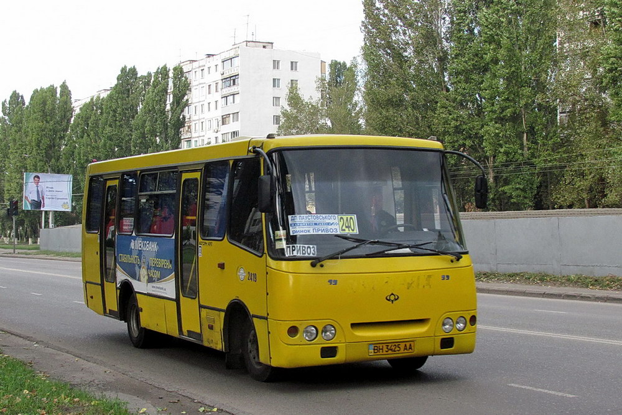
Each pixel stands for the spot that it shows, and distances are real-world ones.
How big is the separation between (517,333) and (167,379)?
5.55 meters

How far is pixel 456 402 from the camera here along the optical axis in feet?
25.3

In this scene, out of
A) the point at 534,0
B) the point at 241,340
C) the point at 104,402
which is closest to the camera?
the point at 104,402

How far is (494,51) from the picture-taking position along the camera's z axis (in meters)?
49.1

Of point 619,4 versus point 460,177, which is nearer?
point 619,4

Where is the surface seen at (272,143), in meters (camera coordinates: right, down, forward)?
(-0.40, -0.66, 8.63)

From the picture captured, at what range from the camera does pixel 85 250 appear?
1433cm

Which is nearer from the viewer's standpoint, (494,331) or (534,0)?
(494,331)

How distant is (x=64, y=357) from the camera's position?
10945 millimetres

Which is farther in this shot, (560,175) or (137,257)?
(560,175)

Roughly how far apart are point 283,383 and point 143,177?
4417 mm

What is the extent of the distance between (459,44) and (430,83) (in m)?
3.48

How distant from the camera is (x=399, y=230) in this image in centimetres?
860

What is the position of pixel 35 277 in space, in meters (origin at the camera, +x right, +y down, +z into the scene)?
(-9.94, 2.53, 30.27)

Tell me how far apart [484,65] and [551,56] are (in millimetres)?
3896

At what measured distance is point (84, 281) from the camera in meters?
14.4

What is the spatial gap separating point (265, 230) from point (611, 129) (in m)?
39.7

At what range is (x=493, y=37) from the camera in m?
49.1

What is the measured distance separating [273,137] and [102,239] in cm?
573

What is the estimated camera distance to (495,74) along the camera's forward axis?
49.3m

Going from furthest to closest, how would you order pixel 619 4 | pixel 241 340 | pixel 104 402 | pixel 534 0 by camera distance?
pixel 534 0, pixel 619 4, pixel 241 340, pixel 104 402

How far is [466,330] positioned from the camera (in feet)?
28.6

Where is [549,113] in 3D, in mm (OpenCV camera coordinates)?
(14312, -5635, 50375)
